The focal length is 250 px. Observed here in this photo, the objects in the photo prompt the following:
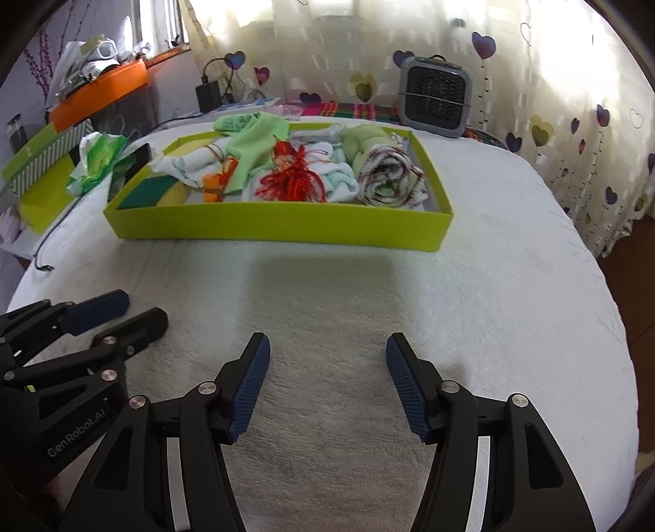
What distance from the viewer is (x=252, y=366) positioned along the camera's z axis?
0.090m

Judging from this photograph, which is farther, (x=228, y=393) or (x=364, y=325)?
(x=364, y=325)

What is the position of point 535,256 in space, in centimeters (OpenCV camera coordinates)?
(18.3, -1.5, 16.3)

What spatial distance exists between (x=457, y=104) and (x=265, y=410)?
439mm

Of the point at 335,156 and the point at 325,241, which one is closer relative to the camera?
the point at 325,241

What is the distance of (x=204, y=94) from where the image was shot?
14.67 inches

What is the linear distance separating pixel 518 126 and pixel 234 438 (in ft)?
2.033

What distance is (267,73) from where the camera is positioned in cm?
41.2

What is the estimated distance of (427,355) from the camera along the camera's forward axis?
119 millimetres

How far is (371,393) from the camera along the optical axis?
0.354 feet

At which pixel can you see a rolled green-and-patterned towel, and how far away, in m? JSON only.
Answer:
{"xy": [389, 176], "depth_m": 0.158}

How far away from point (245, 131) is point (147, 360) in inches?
7.97

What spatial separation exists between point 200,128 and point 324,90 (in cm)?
26.7

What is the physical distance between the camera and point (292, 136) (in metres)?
0.238

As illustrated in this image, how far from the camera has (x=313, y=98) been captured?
0.449 m

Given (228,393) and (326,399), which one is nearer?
(228,393)

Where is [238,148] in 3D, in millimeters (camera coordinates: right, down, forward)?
(-76, -110, 191)

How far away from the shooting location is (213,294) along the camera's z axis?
5.68 inches
